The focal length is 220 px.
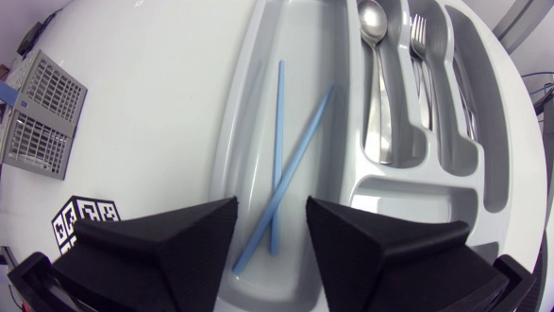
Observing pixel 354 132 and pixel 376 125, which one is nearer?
pixel 354 132

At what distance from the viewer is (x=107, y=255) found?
3.9cm

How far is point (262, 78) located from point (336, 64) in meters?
0.073

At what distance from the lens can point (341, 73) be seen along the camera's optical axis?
6.64 inches

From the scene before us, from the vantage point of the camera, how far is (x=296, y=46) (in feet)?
0.678

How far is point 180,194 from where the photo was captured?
0.583 ft

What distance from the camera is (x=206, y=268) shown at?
0.242 feet

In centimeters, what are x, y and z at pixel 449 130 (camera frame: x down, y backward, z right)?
(-2.4, -16.5, 17.6)

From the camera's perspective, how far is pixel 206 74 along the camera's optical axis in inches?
8.11

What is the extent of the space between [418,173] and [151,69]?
292mm

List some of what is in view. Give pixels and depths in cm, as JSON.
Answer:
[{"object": "spoon", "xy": [376, 43], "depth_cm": 19.7}]

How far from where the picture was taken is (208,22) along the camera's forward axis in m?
0.227

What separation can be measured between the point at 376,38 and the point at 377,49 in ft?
0.046

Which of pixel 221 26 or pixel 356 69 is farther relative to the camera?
pixel 221 26

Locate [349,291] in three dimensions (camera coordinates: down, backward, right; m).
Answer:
(0.052, -0.067, 0.028)

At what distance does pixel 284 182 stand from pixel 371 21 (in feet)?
0.657

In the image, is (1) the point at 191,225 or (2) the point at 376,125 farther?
(2) the point at 376,125

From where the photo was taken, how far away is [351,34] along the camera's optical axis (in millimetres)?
147
